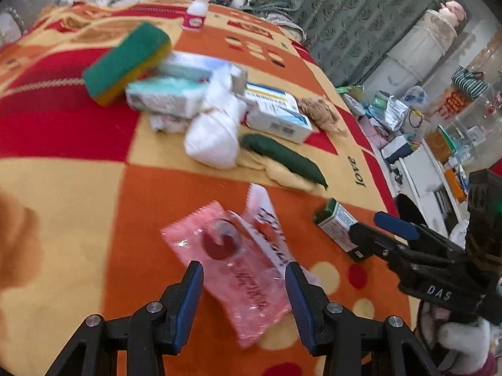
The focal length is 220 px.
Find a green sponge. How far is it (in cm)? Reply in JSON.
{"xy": [146, 45], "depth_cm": 14.4}
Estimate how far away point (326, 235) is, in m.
0.205
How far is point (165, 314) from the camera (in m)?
0.074
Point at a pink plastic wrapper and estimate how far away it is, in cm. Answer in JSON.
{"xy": [241, 277], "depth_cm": 13.4}
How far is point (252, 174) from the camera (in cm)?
20.2
